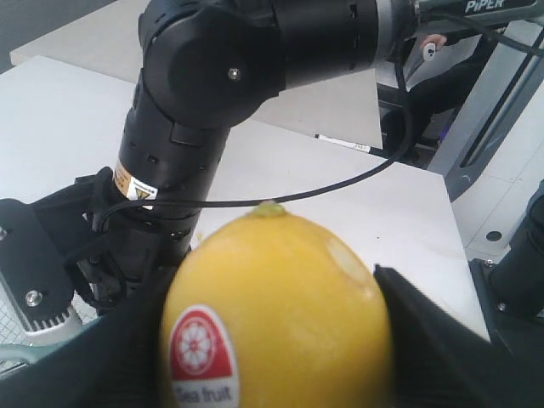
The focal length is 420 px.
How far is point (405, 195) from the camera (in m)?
0.65
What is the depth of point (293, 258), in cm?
8.7
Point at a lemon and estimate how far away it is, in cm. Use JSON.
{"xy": [280, 314], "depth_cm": 8.0}
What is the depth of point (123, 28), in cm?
86.6
